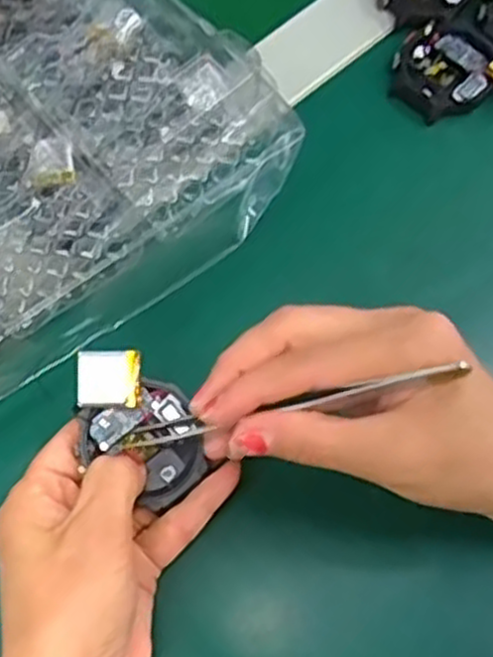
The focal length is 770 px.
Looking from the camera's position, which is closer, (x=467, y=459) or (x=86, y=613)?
(x=86, y=613)

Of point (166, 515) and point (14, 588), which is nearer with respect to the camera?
point (14, 588)

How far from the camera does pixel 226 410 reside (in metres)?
0.266

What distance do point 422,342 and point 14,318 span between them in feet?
0.486

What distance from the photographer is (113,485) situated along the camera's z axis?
0.260 meters

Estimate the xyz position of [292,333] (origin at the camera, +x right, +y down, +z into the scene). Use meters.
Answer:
(0.015, 0.003, 0.277)

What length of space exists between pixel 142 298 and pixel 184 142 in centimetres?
7.3

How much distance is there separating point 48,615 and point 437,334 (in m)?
0.156

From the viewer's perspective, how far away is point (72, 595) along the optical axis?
23.6cm

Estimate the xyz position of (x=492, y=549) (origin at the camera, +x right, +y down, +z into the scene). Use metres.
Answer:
(0.101, 0.092, 0.321)

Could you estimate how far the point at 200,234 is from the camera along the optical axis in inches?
12.31

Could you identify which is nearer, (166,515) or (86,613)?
(86,613)

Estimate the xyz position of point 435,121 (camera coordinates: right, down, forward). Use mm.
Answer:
(91, -99, 420)

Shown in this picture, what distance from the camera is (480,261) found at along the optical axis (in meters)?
0.396

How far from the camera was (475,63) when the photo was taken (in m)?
0.433

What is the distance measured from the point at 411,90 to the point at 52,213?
20.1 centimetres

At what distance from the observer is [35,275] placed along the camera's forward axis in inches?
11.94

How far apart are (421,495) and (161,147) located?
17.4cm

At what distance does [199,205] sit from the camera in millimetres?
318

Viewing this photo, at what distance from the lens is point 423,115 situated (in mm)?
423

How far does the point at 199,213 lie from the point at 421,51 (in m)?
0.184
